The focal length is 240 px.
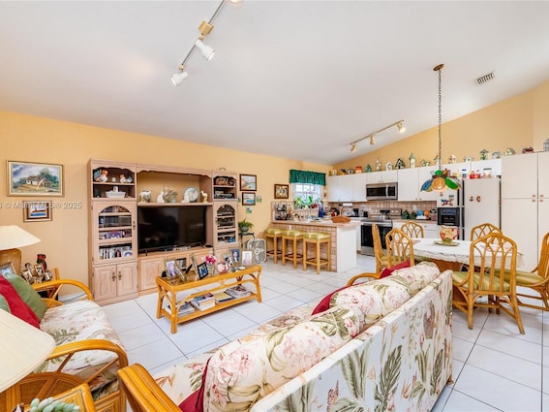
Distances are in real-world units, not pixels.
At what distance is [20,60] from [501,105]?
286 inches

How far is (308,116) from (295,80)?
111 centimetres

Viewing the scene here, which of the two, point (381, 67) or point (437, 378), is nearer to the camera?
point (437, 378)

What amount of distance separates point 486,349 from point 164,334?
3.01 metres

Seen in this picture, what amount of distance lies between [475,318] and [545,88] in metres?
4.37

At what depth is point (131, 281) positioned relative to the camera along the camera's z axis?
3356mm

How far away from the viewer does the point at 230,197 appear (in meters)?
4.70

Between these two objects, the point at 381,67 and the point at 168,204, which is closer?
the point at 381,67

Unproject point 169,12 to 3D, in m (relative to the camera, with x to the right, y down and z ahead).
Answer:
(-0.85, -1.56, 1.94)

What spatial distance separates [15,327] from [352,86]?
3919 millimetres

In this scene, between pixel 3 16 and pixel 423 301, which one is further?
pixel 3 16

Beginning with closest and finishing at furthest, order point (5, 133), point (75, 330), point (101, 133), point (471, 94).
point (75, 330)
point (5, 133)
point (101, 133)
point (471, 94)

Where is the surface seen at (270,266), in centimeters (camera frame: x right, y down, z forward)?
(-10, 127, 513)

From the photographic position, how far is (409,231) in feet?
14.2

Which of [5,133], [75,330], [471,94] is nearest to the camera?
[75,330]

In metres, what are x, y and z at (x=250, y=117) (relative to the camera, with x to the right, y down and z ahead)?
(-0.40, -1.42, 3.92)

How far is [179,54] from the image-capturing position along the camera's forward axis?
238 centimetres

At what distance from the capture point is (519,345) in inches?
88.8

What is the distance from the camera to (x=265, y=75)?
9.67ft

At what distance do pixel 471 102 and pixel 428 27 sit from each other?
2.93 m

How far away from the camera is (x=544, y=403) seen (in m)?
1.64

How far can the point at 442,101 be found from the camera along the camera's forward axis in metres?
4.40

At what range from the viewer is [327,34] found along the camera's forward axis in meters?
2.44
